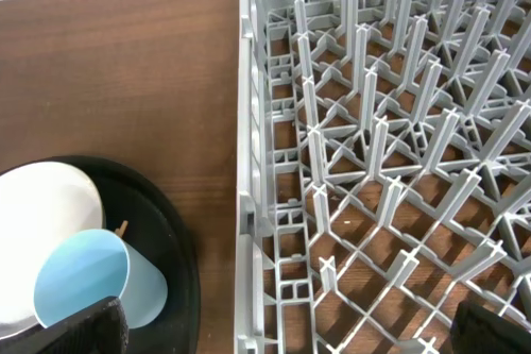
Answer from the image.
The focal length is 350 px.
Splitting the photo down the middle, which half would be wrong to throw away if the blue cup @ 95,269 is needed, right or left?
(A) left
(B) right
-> (A) left
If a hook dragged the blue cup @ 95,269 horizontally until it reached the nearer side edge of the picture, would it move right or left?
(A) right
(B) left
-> (B) left
